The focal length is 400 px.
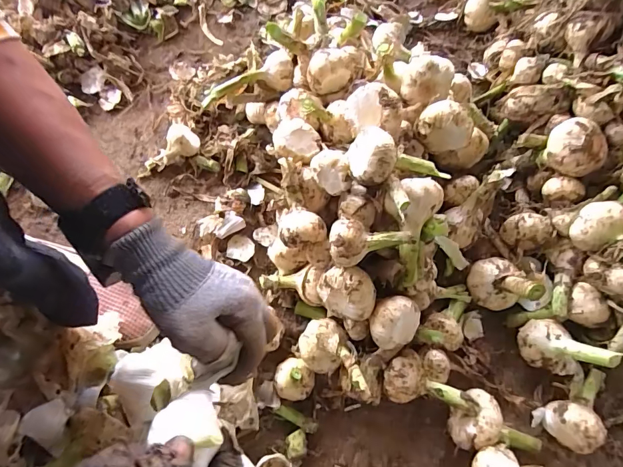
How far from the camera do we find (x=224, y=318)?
0.302 m

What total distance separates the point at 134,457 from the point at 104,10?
591 mm

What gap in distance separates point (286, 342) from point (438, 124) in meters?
0.303

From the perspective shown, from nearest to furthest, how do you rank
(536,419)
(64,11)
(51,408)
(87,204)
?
1. (87,204)
2. (51,408)
3. (536,419)
4. (64,11)

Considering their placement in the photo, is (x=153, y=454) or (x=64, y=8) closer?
(x=153, y=454)

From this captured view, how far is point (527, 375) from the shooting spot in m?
0.464

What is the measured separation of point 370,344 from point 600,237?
264 millimetres

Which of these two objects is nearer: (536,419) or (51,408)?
(51,408)

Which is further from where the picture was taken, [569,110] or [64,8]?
[64,8]

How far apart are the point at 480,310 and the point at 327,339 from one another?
0.196m

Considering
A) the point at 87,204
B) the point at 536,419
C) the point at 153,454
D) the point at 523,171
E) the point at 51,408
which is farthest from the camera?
the point at 523,171

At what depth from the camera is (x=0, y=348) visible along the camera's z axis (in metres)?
0.396

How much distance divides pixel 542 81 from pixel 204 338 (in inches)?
18.77

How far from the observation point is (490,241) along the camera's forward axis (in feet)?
1.631

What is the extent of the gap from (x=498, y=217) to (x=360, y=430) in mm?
311

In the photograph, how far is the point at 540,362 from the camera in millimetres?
441

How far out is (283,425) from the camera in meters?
0.447

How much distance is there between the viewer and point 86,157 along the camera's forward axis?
28.1cm

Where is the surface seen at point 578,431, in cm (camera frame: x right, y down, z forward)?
(26.7, 19.8, 40.1)

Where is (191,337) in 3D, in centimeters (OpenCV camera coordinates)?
(-8.4, 7.2, 27.8)

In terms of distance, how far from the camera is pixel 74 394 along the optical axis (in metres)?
0.384

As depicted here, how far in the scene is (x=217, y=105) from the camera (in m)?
0.540

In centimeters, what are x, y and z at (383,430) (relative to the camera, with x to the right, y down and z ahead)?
(8.3, 22.6, 45.8)
